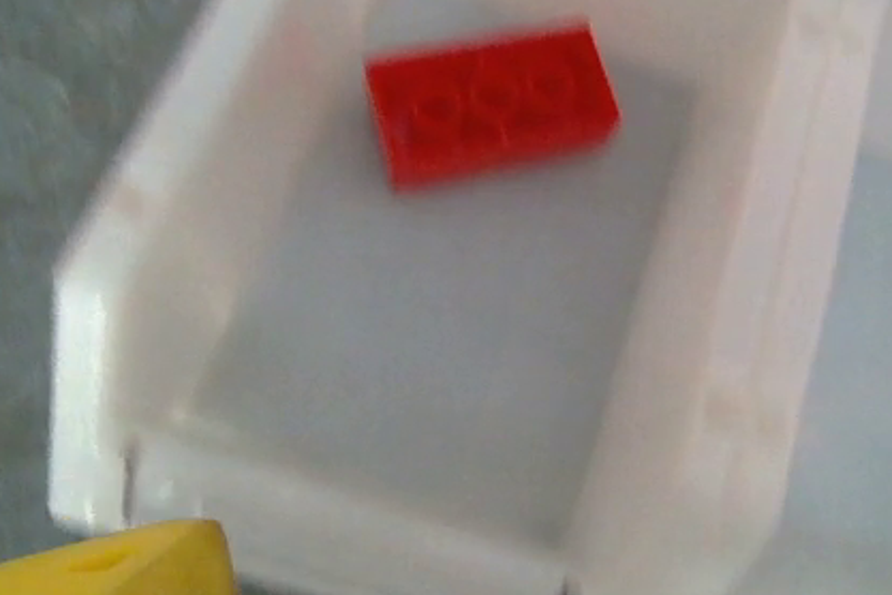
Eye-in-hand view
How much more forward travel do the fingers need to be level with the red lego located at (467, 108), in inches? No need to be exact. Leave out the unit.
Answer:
6
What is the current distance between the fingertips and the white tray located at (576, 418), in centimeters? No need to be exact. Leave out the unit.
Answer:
13
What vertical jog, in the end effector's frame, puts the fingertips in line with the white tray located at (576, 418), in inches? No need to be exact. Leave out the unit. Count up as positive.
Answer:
-3
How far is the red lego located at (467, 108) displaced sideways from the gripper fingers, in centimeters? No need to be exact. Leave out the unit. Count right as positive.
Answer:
-3
